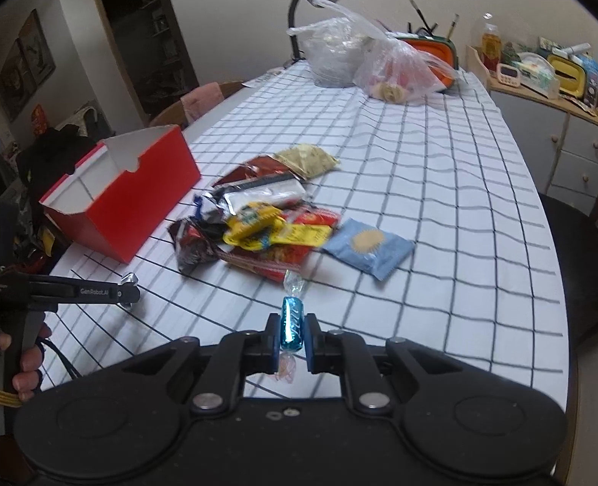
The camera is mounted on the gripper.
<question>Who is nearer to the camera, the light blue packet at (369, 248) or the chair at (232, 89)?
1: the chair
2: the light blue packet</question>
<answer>2</answer>
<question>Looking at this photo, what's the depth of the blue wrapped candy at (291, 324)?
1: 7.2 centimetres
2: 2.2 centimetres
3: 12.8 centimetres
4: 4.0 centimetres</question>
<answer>3</answer>
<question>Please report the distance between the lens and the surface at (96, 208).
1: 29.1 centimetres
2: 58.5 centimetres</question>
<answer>1</answer>
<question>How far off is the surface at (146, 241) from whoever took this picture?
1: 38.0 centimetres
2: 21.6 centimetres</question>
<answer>1</answer>
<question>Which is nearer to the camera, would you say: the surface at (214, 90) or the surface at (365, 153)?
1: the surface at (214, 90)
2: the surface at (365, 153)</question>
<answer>2</answer>
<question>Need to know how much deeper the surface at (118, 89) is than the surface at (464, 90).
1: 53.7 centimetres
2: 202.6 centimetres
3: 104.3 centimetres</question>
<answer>3</answer>
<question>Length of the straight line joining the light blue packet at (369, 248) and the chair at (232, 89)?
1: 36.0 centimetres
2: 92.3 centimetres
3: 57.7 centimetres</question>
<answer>2</answer>
